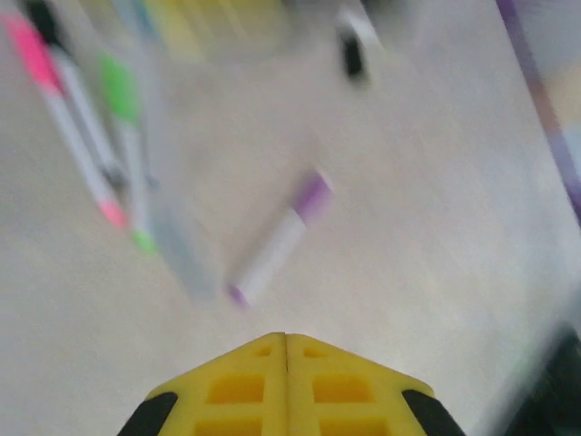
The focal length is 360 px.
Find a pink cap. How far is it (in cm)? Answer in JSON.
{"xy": [27, 40], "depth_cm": 18.9}
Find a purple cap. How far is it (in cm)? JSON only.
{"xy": [315, 193], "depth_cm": 27.1}
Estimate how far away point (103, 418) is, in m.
0.183
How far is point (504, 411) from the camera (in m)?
0.349
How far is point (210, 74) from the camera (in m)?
0.241
